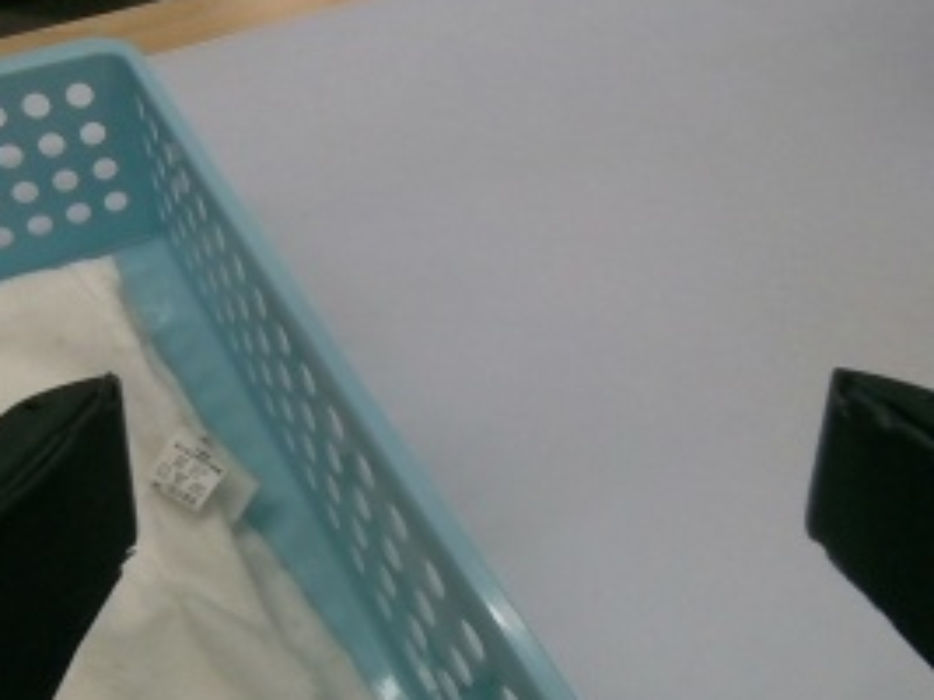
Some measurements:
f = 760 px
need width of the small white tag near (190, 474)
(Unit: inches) 0.7 in or so.
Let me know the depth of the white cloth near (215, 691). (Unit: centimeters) Somewhere near 19.1 cm.
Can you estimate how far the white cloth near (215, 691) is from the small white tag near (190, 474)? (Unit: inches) approx 2.3 in
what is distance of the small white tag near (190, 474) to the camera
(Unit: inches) That's 8.5 in.
